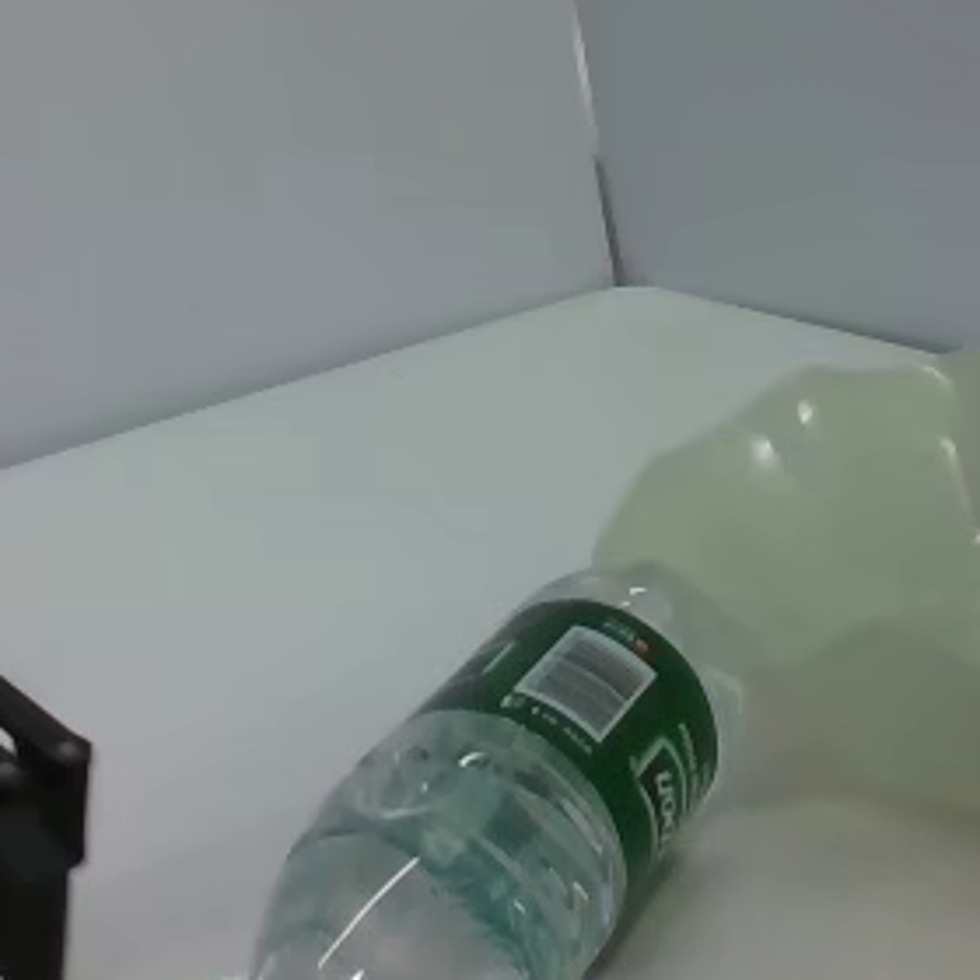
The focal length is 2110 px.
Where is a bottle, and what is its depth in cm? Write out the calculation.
Position in the image: (453, 897)
Edges: (327, 799), (583, 975)
Apparent span = sqrt((583 - 327)**2 + (975 - 799)**2) = 311 px
Actual span ~ 6.0 cm
Distance = focal length * actual span / apparent span = 2110 * 6.0 / 311 = 40.7 cm
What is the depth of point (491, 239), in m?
0.977
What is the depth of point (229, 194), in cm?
92.0
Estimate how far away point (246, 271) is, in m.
0.929
